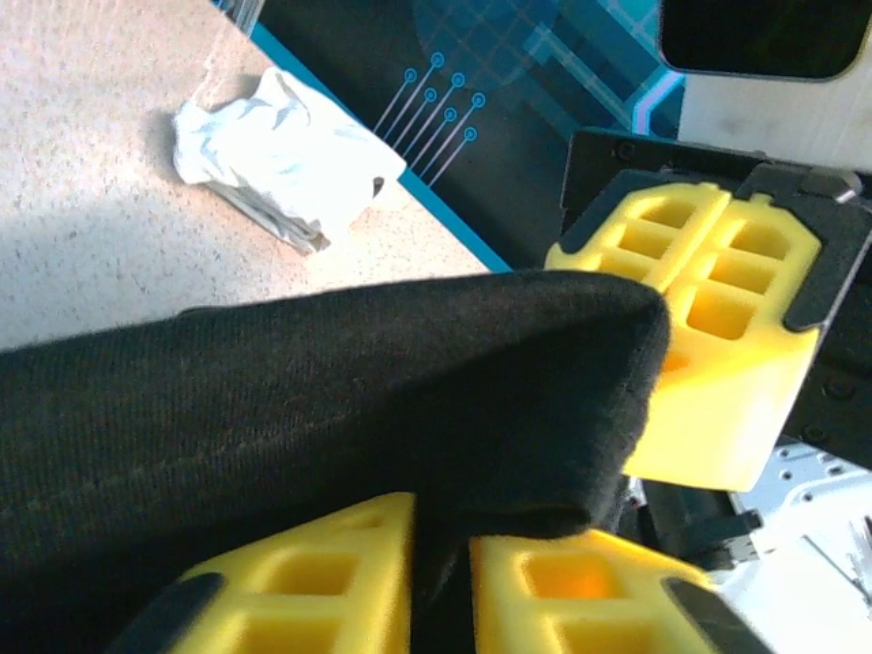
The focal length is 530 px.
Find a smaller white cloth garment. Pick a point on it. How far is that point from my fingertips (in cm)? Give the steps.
Where the fingertips would meet: at (443, 521), depth ≈ 9.3 cm
Smaller white cloth garment: at (279, 153), depth ≈ 49.8 cm
Ahead = object depth - fingertip depth = 49.8 - 9.3 = 40.5 cm
Right of the fingertips ≈ -14.8 cm
Down from the fingertips ≈ -19.7 cm
Total distance = √(ahead² + right² + down²) = √(40.5² + (-14.8)² + (-19.7)²) = 47.4 cm
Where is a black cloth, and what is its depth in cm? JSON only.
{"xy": [168, 443], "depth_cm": 7.1}
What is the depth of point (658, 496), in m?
0.427
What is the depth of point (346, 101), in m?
0.745
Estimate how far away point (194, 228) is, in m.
0.445
